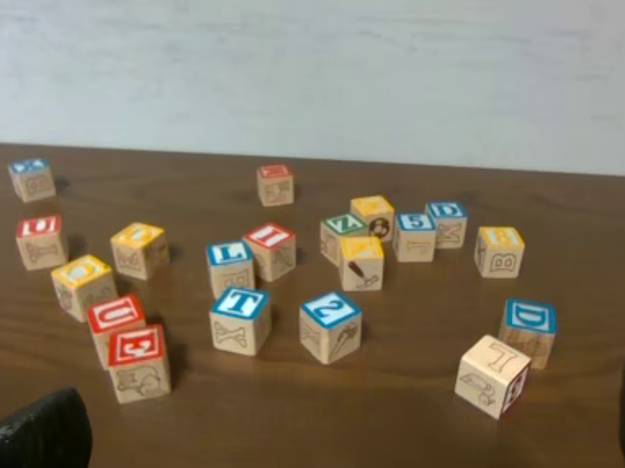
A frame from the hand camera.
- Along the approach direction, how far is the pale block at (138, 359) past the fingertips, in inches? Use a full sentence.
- The remaining forward travel before the fingers are even with the pale block at (138, 359) is 6.7 in.
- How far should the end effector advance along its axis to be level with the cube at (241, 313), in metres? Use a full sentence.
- The gripper's remaining advance to be level with the cube at (241, 313) is 0.212 m.
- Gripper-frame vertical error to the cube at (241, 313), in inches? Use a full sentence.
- For the arm to point straight at the cube at (241, 313), its up/down shift in the tool frame is 4.2 in down.
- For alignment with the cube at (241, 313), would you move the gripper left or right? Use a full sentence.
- To bring the tool in line with the cube at (241, 313), nudge it left.
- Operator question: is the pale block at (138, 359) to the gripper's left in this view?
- yes
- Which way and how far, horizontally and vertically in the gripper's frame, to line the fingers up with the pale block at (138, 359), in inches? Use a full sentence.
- To center the pale block at (138, 359) on the tool axis, the gripper moves 4.7 in to the left and 4.4 in down.
